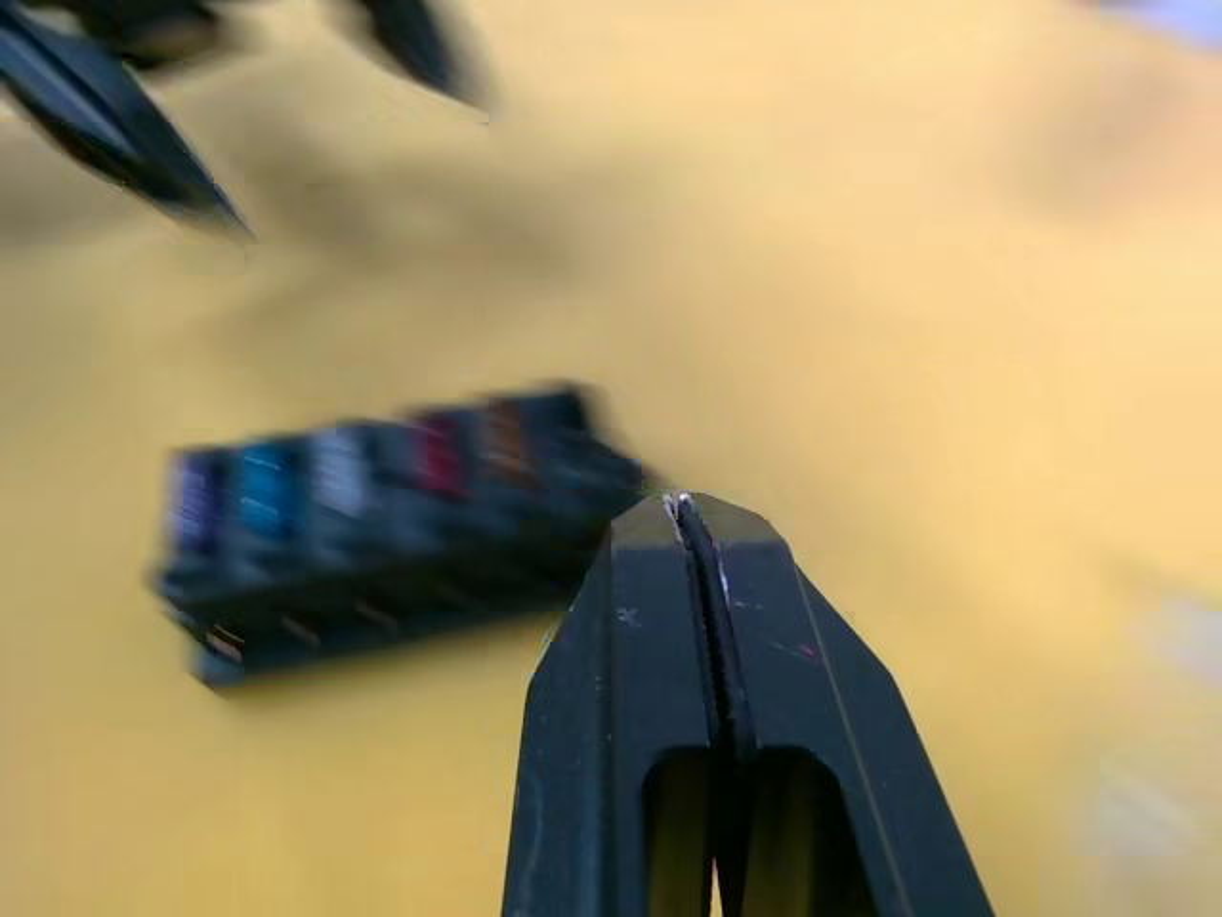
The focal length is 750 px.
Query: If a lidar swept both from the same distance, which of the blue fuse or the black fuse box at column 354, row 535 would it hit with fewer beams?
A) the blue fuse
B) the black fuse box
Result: A
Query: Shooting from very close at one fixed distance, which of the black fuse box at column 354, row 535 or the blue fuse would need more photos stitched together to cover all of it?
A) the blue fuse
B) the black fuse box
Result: B
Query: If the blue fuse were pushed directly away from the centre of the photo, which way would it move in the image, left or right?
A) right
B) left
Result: B
